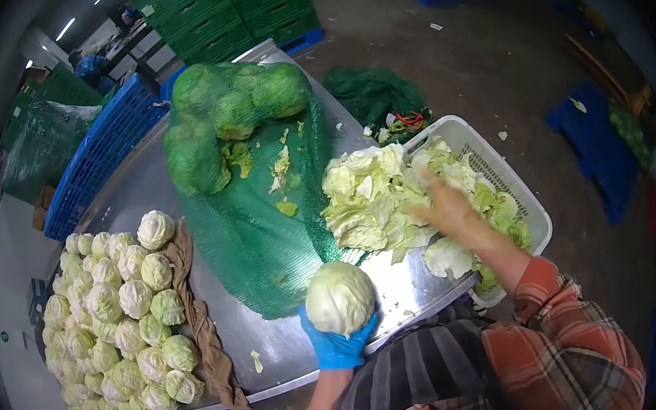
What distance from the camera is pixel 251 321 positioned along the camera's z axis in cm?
53.6

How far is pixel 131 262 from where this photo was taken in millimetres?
573

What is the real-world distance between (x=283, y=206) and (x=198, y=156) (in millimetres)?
267

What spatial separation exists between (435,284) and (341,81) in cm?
104.2

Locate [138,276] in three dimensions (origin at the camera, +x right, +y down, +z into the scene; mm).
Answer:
(-586, 214, 579)

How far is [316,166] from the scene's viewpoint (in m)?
0.551

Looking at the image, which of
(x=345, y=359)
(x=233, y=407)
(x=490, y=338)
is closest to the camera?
(x=490, y=338)

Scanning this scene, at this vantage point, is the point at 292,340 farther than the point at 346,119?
No

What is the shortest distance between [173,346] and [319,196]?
53.3 cm

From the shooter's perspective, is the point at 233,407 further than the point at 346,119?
No

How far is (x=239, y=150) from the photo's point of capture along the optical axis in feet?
2.308

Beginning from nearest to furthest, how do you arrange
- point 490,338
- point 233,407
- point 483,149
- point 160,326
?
point 490,338
point 233,407
point 160,326
point 483,149

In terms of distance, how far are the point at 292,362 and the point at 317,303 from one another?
0.260 meters

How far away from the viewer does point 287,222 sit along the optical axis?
1.921ft

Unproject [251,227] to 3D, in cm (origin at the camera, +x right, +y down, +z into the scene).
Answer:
(-18.2, 5.4, 57.2)

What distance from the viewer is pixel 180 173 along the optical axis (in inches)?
22.58

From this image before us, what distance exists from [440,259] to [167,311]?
0.682 metres

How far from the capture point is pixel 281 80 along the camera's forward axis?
574 millimetres

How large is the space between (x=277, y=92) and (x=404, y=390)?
0.641m

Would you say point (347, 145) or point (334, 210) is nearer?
point (334, 210)

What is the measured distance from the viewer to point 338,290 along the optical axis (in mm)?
349

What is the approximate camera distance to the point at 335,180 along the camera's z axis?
58.7 cm

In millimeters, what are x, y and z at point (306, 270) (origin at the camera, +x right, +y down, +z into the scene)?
(-48, 144, 536)
